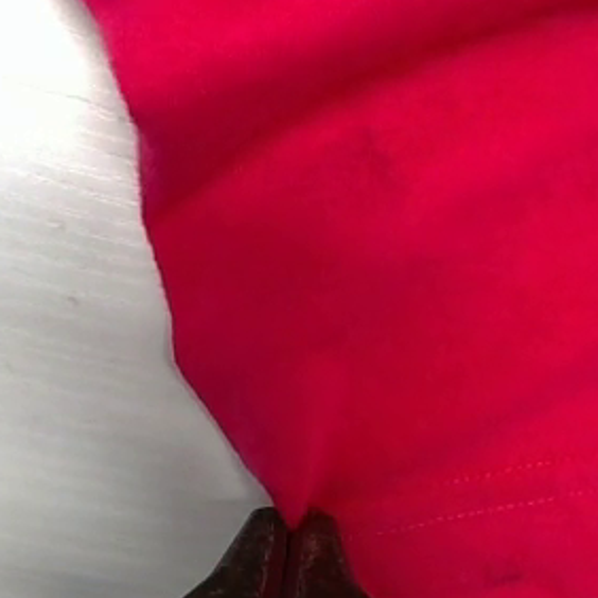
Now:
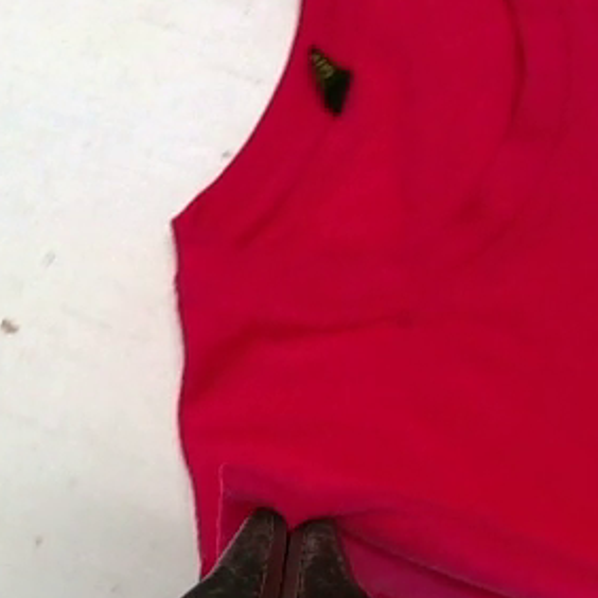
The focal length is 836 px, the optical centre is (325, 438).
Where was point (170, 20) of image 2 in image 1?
out of view
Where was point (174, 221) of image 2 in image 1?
out of view
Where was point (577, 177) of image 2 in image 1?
out of view
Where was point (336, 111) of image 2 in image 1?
out of view
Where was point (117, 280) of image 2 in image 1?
out of view
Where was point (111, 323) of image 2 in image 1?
out of view
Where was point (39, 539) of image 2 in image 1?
out of view
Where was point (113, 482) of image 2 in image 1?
out of view
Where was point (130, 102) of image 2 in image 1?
out of view
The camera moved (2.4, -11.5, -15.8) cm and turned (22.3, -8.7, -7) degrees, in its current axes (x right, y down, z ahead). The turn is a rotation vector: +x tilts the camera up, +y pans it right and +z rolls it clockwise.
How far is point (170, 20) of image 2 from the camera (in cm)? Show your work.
In image 1: out of view, so can't triangulate
Depth by eye ≈ 30.5 cm
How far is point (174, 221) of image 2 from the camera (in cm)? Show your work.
In image 1: out of view, so can't triangulate
Depth by eye ≈ 29.6 cm
